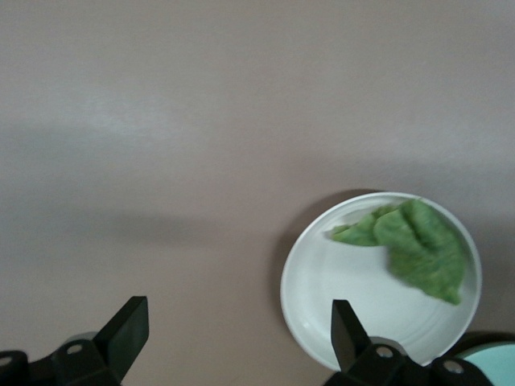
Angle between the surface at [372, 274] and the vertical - 89 degrees
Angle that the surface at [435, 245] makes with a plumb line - 75 degrees
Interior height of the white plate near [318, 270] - 0.019 m
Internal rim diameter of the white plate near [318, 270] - 0.192 m
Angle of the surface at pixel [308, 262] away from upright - 71 degrees
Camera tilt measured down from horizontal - 82 degrees
